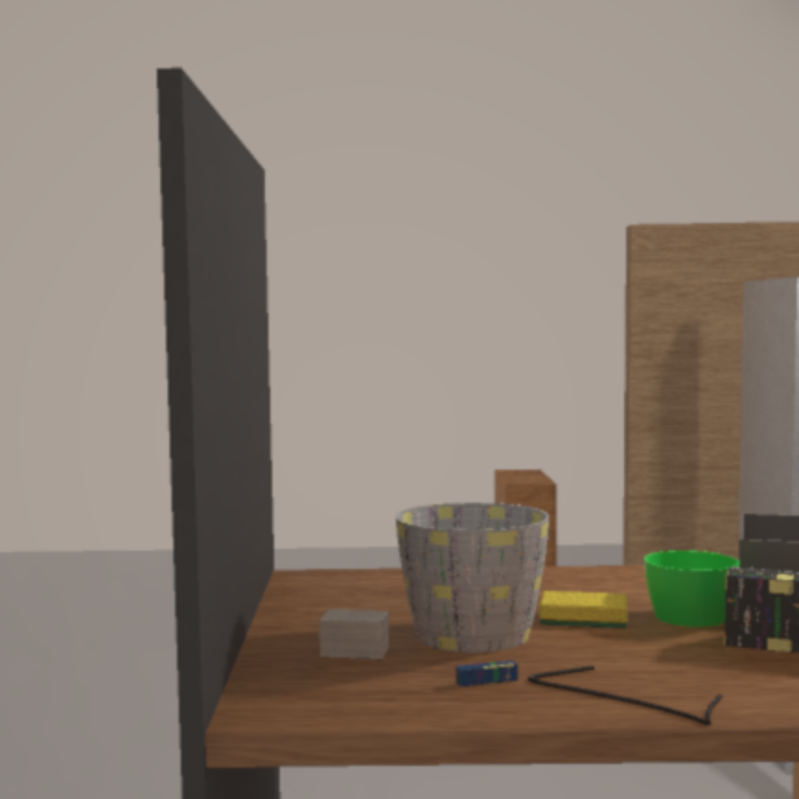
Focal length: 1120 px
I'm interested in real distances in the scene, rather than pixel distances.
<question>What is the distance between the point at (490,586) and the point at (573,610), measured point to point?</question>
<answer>About 15.5cm</answer>
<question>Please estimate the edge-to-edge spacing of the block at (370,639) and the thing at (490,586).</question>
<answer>About 3.1cm</answer>
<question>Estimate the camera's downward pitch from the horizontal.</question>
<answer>About 4°</answer>
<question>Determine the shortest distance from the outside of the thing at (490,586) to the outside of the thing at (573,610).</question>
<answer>About 2.1cm</answer>
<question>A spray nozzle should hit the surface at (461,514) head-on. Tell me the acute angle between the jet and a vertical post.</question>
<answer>About 86°</answer>
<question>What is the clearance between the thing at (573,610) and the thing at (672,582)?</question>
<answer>About 2.5cm</answer>
